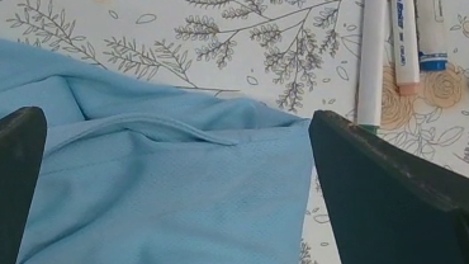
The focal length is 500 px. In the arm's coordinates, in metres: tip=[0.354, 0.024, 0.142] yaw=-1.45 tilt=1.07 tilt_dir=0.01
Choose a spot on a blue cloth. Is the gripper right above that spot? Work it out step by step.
Blue cloth: pixel (159, 253)
Spot straight below the gripper: (139, 133)
Error right in the picture ~ 0.012 m
Error up in the picture ~ -0.058 m
Picture right, in the arm's axes = (cos(yaw), sin(yaw)) = (cos(-1.45), sin(-1.45)) = (0.121, -0.993)
Picture up, in the arm's axes = (-sin(yaw), cos(yaw)) = (0.993, 0.121)
Move = error right * picture right + error up * picture up = 0.012 * (0.121, -0.993) + (-0.058) * (0.993, 0.121) = (-0.056, -0.019) m
Target = tip + move = (0.354, 0.024) + (-0.056, -0.019) = (0.298, 0.005) m
Distance to move = sqrt((-0.056)**2 + (-0.019)**2) = 0.059 m
Lined up (within 0.02 m)? 0.059 >= 0.02, so no
